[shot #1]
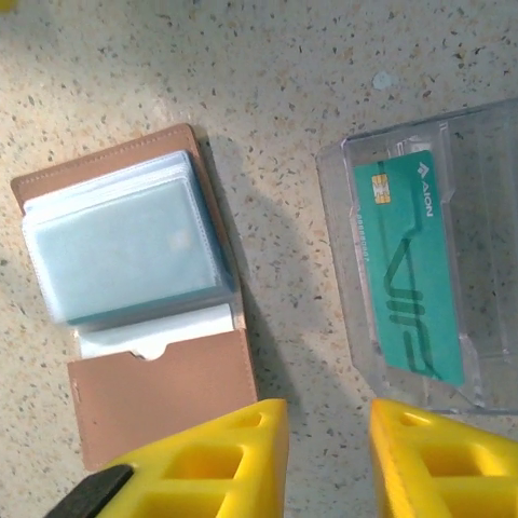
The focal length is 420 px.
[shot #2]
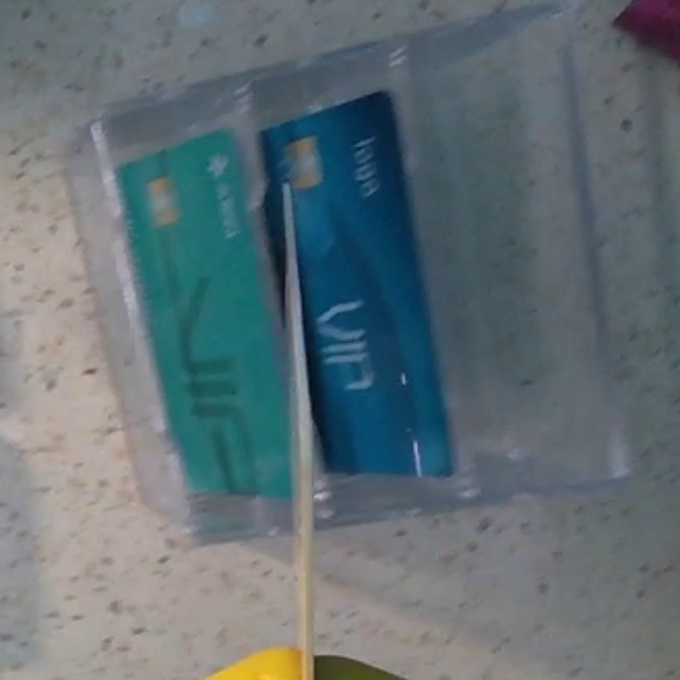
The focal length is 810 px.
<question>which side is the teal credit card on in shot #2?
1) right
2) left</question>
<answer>2</answer>
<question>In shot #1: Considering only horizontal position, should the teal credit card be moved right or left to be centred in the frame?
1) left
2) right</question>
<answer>1</answer>
